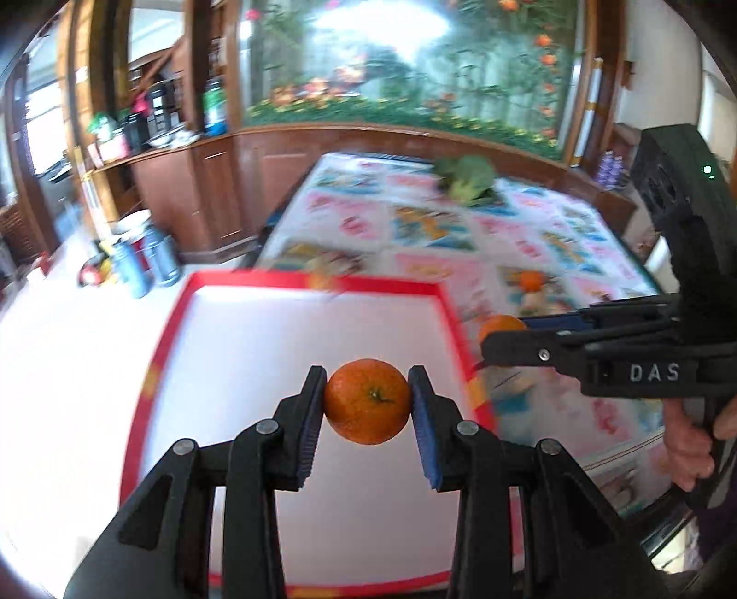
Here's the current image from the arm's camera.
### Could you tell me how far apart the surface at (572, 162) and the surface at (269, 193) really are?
roughly 172.1 centimeters

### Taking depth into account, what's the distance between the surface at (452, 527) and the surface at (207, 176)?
roughly 151.9 centimeters

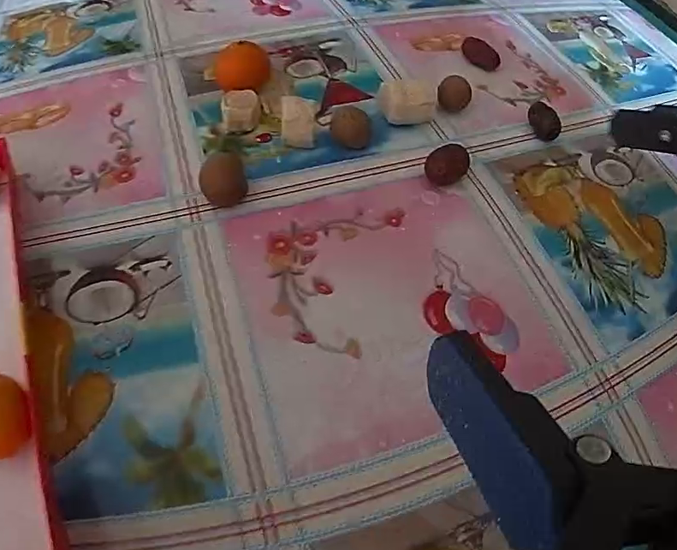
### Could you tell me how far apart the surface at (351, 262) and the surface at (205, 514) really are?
roughly 12.2 centimeters

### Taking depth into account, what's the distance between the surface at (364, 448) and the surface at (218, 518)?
roughly 5.6 centimeters

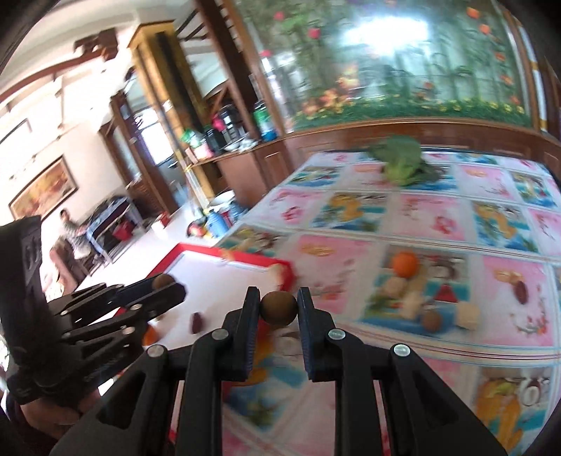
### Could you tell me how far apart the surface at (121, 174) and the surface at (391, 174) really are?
roughly 499.3 centimeters

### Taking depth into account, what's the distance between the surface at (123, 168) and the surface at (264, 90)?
roughly 400.8 centimeters

